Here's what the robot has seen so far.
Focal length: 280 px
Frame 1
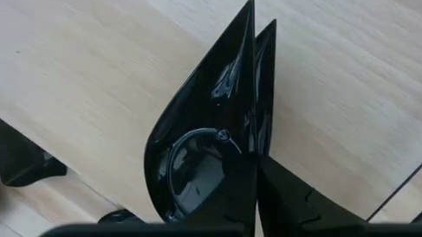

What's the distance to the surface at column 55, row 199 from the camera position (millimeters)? The distance between the camera and the surface at column 55, row 199 comes out to 366 mm.
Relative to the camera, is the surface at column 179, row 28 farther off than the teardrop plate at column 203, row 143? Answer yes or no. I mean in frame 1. yes
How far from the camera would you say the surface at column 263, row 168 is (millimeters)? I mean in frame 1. In camera coordinates, the surface at column 263, row 168 has a depth of 90 mm.
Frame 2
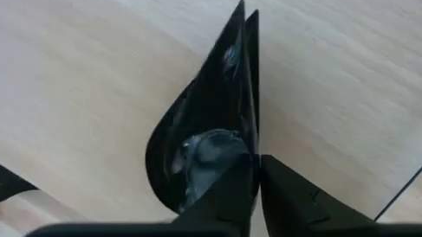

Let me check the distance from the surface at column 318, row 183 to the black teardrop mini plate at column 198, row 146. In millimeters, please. The surface at column 318, row 183 and the black teardrop mini plate at column 198, row 146 are 65 mm apart.
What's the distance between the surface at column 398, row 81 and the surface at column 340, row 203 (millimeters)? Between the surface at column 398, row 81 and the surface at column 340, row 203, the distance is 84 mm.
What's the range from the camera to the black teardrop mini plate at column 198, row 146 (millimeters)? The camera sees the black teardrop mini plate at column 198, row 146 at a depth of 110 mm.
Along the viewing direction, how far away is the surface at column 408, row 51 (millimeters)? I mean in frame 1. The distance from the camera to the surface at column 408, row 51 is 128 mm.
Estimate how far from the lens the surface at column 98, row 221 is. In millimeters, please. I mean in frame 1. The surface at column 98, row 221 lies at roughly 352 mm from the camera.
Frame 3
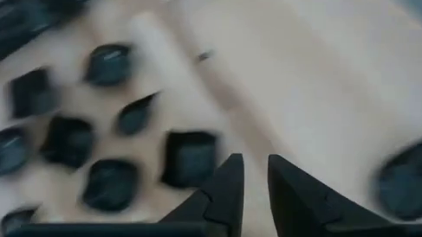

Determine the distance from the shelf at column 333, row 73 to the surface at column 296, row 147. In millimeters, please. The straight-line distance between the shelf at column 333, row 73 and the surface at column 296, row 147 is 86 mm.
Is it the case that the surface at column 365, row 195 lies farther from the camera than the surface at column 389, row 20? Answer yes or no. no
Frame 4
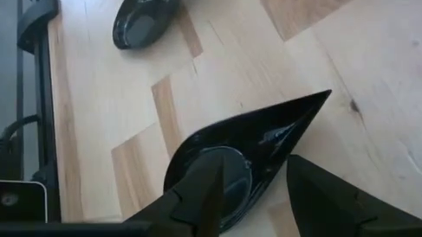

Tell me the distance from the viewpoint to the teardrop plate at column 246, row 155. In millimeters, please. The teardrop plate at column 246, row 155 appears at a camera distance of 129 mm.
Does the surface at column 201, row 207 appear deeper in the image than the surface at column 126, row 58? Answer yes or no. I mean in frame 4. no
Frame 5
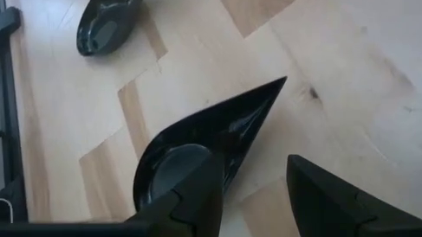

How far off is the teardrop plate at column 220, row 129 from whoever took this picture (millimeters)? From the look of it, the teardrop plate at column 220, row 129 is 123 mm from the camera.
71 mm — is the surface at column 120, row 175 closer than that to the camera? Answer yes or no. no
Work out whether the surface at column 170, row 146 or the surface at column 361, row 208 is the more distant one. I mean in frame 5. Of the pair the surface at column 170, row 146 and the surface at column 361, row 208, the one farther out is the surface at column 170, row 146.
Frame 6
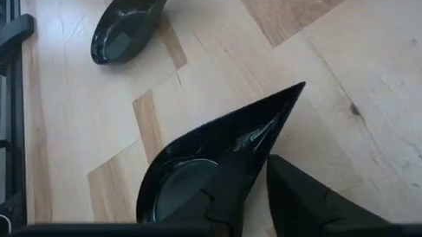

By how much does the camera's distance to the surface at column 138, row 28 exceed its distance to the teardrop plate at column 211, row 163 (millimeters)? The surface at column 138, row 28 is more remote from the camera than the teardrop plate at column 211, row 163 by 62 mm.
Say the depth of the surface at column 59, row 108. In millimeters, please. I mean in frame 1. Relative to the camera, the surface at column 59, row 108 sits at a depth of 169 mm.
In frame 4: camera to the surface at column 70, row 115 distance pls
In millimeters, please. From the lens, the surface at column 70, row 115 is about 236 mm away.
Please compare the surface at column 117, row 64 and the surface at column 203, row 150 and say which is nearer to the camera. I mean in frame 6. Of the surface at column 203, row 150 and the surface at column 117, row 64, the one nearer the lens is the surface at column 203, row 150.
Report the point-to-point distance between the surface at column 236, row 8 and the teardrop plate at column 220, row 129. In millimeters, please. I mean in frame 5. As the crow flies, the surface at column 236, row 8 to the teardrop plate at column 220, row 129 is 78 mm.
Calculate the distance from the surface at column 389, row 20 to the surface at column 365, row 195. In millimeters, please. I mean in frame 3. A straight line from the surface at column 389, row 20 to the surface at column 365, row 195 would be 184 mm long.
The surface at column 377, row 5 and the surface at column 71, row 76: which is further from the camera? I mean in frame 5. Between the surface at column 377, row 5 and the surface at column 71, row 76, the greater distance from the camera belongs to the surface at column 71, row 76.
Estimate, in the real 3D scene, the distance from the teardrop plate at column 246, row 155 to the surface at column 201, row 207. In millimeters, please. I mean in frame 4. The segment joining the teardrop plate at column 246, row 155 and the surface at column 201, row 207 has a length of 66 mm.
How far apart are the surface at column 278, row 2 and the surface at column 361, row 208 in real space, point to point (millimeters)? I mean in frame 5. The direct distance between the surface at column 278, row 2 and the surface at column 361, row 208 works out to 120 mm.
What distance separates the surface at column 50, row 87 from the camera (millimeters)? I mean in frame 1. From the look of it, the surface at column 50, row 87 is 167 mm from the camera.
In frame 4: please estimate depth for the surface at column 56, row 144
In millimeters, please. The z-distance from the camera to the surface at column 56, row 144 is 236 mm.
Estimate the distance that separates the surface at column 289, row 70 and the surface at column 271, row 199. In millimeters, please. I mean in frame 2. The estimated distance from the surface at column 271, row 199 to the surface at column 289, row 70 is 64 mm.
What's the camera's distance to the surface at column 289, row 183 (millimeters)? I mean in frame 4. The surface at column 289, row 183 has a depth from the camera of 100 mm.
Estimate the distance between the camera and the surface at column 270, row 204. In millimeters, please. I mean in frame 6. The surface at column 270, row 204 has a depth from the camera of 96 mm.
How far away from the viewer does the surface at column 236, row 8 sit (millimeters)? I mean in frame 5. Seen from the camera, the surface at column 236, row 8 lies at a depth of 160 mm.
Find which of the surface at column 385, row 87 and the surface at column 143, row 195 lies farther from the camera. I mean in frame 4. Between the surface at column 143, row 195 and the surface at column 385, row 87, the one that lies farther from the camera is the surface at column 143, row 195.
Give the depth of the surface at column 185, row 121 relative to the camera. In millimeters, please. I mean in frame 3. The distance between the camera and the surface at column 185, row 121 comes out to 463 mm.
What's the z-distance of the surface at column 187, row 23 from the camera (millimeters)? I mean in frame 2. The depth of the surface at column 187, row 23 is 126 mm.
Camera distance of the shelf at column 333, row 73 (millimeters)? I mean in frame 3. The shelf at column 333, row 73 lies at roughly 280 mm from the camera.
